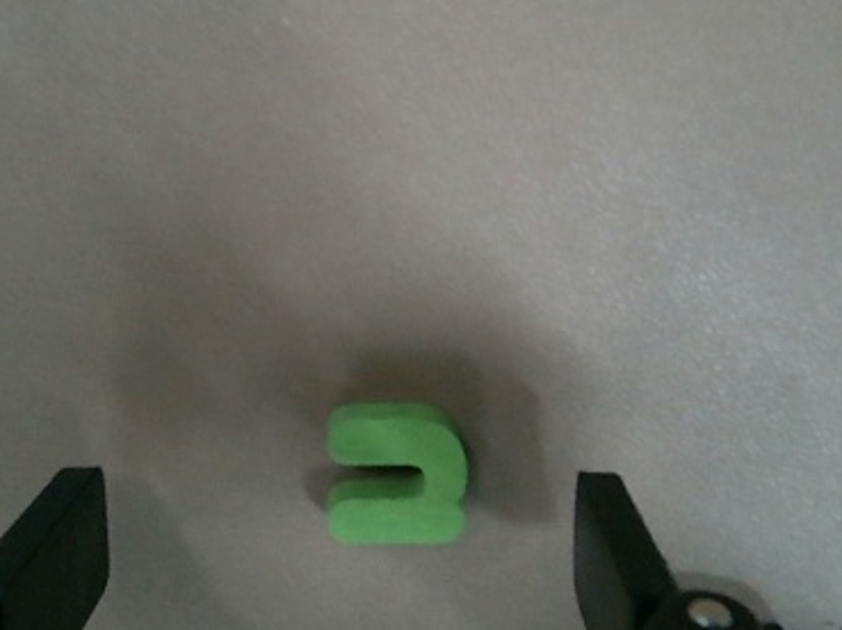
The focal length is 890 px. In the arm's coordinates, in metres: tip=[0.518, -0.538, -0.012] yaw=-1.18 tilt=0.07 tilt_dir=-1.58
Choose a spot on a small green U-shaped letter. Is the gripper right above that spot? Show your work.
Small green U-shaped letter: pixel (443, 471)
Where the gripper would land: (339, 529)
Error right in the picture ≈ 0.019 m
Error up in the picture ≈ 0.016 m
Picture right, in the arm's axes = (cos(yaw), sin(yaw)) = (cos(-1.18), sin(-1.18)) = (0.381, -0.925)
Picture up, in the arm's axes = (-sin(yaw), cos(yaw)) = (0.925, 0.381)
Move = error right * picture right + error up * picture up = 0.019 * (0.381, -0.925) + 0.016 * (0.925, 0.381) = (0.022, -0.011) m
New position = tip + move = (0.518, -0.538) + (0.022, -0.011) = (0.540, -0.549) m
Length of the move = sqrt(0.022^2 + (-0.011)^2) = 0.025 m
Lined up (within 0.02 m)? 0.025 >= 0.02, so no
